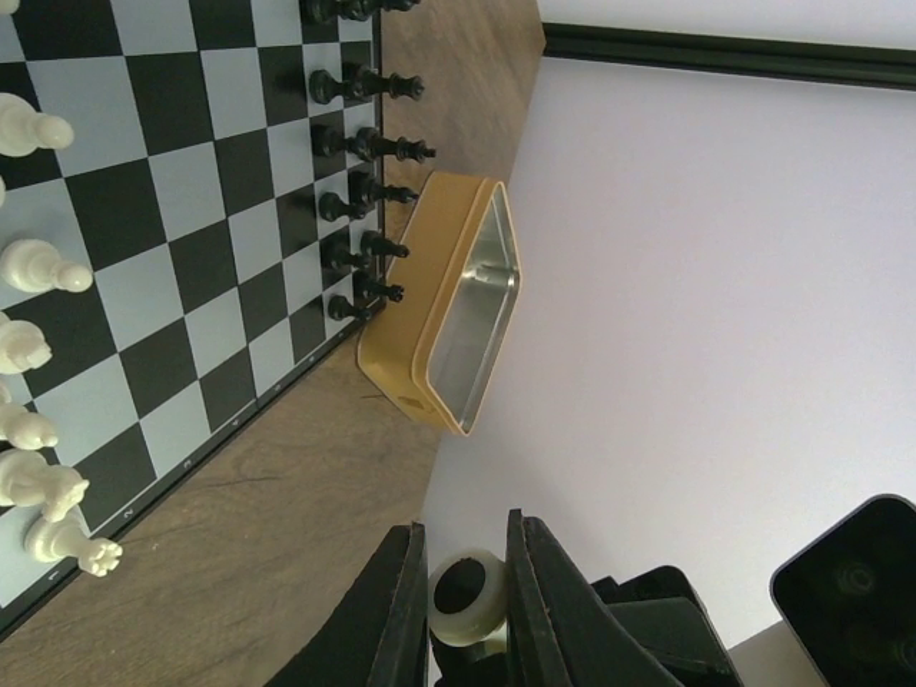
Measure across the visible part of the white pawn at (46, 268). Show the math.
Actual size ≈ 1.5 cm
Endpoints: (46, 242), (46, 291)
Size in pixels = 291 - 242 = 49 px
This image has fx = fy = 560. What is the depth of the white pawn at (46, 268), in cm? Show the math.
Depth = focal length * actual size / size in pixels = 560 * 1.5 / 49 = 17.1 cm
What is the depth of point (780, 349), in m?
0.632
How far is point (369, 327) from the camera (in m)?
0.411
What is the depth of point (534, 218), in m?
0.722
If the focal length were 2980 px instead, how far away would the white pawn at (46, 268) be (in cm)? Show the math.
Depth = focal length * actual size / size in pixels = 2980 * 1.5 / 49 = 91.2 cm
